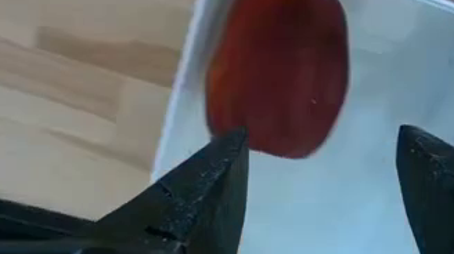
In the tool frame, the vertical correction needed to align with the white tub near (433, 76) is 3.2 centimeters down.
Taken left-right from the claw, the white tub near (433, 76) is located 6.5 centimeters to the right.
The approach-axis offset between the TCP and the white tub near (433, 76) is 13.5 centimeters.
